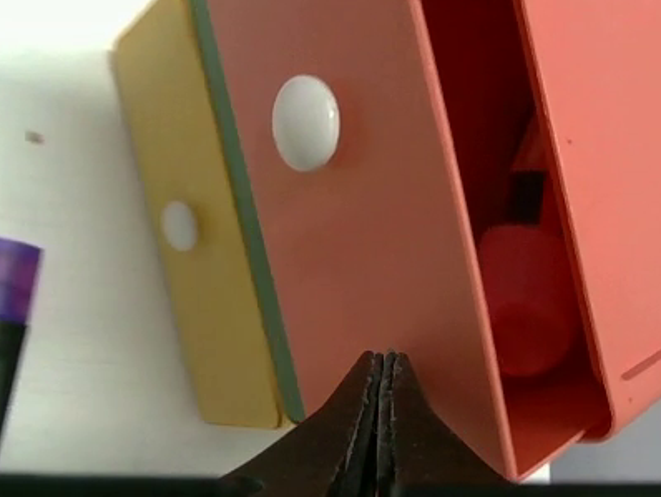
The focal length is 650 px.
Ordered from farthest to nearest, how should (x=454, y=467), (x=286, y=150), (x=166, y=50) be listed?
(x=166, y=50) > (x=286, y=150) > (x=454, y=467)

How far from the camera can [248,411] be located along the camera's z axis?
0.286m

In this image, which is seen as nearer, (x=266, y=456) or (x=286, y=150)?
(x=266, y=456)

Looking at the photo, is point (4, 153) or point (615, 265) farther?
point (4, 153)

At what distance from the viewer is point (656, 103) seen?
0.202m

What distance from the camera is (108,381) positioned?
30.1 centimetres

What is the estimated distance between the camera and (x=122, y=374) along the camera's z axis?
0.305 m

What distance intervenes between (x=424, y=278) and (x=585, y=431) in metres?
0.062

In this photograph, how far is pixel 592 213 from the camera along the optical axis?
16.2 cm

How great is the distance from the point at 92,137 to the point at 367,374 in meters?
0.237

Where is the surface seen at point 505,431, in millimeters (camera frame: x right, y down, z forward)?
(37, 38, 131)

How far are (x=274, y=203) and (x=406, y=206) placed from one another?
0.050m

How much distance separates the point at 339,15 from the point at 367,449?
96mm

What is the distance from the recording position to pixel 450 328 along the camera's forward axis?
0.449 ft

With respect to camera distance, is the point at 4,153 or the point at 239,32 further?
the point at 4,153

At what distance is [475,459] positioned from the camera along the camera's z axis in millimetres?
84

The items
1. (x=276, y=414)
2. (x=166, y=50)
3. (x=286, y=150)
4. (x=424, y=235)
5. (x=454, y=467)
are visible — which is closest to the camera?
(x=454, y=467)

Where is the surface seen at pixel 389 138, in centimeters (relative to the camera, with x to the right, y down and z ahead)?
(1.3, -2.3, 14.1)

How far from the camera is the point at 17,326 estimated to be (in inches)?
10.64

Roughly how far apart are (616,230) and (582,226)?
0.75 inches

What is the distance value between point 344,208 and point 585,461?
0.466m

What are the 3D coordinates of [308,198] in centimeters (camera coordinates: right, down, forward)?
(-0.5, -1.2, 16.7)

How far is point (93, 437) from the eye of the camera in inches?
11.51
